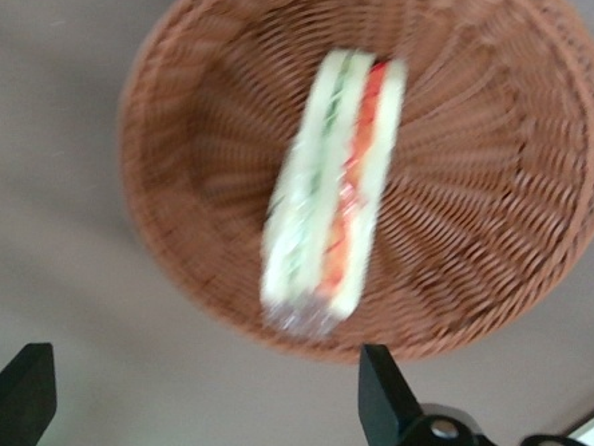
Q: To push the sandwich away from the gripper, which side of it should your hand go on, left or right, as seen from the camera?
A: left
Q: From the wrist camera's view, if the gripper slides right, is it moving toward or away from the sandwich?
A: toward
